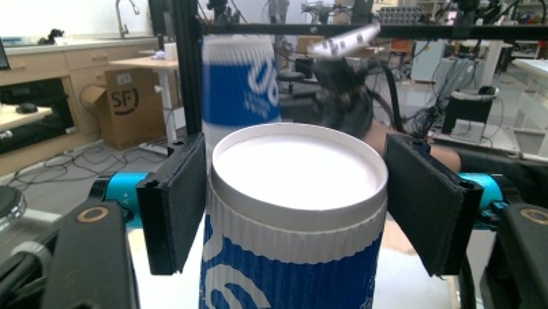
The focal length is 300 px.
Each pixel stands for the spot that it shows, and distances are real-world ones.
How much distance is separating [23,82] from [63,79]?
0.272 m

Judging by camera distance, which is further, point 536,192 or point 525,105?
point 525,105

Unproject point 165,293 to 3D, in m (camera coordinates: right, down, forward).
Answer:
(-0.165, 0.212, 0.449)

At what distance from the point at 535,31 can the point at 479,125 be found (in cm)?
195.1

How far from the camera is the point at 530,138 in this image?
2711 mm

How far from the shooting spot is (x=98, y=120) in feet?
8.438

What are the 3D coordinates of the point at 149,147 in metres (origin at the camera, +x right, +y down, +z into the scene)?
(-1.054, -0.059, 2.477)

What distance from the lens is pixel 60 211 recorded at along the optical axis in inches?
66.30

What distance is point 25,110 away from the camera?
4.320 feet

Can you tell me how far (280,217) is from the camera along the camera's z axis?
0.067 metres

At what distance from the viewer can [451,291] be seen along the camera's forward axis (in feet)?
1.487

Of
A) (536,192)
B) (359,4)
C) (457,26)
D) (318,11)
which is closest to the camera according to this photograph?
(536,192)

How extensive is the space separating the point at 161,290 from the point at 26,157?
2456mm

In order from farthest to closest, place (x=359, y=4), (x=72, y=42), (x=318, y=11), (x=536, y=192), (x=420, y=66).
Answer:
(x=420, y=66) > (x=318, y=11) > (x=359, y=4) > (x=72, y=42) > (x=536, y=192)

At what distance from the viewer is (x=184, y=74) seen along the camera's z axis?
1330mm

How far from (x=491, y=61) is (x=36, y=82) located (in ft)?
12.086

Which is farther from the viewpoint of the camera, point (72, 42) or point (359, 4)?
point (359, 4)

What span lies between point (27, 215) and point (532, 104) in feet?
12.499

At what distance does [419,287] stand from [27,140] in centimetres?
276.9

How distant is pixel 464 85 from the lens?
8.550 feet

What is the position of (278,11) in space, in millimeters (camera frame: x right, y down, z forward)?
(67, -2040, 4178)

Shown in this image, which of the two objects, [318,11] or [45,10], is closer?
[45,10]

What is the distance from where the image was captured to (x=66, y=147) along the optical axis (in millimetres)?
2439
